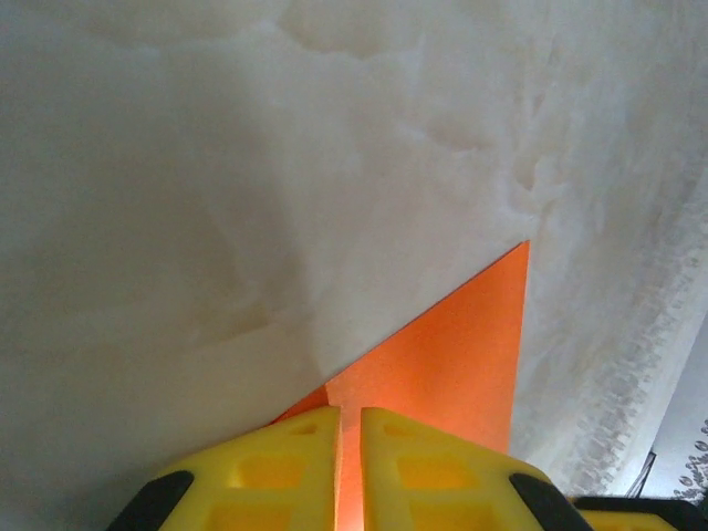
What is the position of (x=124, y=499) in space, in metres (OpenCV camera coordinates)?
(-0.034, 0.035, 0.065)

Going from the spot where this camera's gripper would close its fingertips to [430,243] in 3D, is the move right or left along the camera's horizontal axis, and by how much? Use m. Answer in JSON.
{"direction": "right", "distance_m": 0.018}

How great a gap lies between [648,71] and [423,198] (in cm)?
12.4

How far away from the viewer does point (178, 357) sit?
0.064m

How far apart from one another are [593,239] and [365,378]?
0.399 feet

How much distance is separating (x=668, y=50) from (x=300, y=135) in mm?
168

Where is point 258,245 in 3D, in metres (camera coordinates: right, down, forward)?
(-0.014, -0.004, 0.067)

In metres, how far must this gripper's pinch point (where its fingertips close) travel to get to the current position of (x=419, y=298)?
0.033

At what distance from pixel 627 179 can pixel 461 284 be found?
0.111m

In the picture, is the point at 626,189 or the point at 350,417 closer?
the point at 350,417

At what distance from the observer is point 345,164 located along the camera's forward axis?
7.4 centimetres

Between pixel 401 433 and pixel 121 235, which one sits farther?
pixel 401 433

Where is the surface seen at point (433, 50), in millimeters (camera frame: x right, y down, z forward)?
(16, -40, 79)

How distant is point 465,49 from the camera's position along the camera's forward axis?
3.34 inches

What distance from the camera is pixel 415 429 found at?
78 mm

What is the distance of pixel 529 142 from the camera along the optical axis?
0.112 metres

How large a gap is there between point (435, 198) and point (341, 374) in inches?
1.66

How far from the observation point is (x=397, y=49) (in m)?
0.074

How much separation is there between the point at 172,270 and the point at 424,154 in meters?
0.053

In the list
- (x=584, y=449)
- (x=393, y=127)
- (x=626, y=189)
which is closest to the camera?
(x=393, y=127)

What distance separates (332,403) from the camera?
0.092m

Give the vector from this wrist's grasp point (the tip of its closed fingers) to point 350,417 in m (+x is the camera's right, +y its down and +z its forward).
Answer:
(0.000, -0.001, 0.003)

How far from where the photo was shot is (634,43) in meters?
0.137

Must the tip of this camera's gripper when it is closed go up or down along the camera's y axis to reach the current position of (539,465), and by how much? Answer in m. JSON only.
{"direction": "down", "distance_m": 0.065}

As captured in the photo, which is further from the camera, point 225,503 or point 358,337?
point 358,337

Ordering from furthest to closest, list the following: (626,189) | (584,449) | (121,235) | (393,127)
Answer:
(584,449) > (626,189) > (393,127) > (121,235)

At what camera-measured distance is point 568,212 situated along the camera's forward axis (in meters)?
0.143
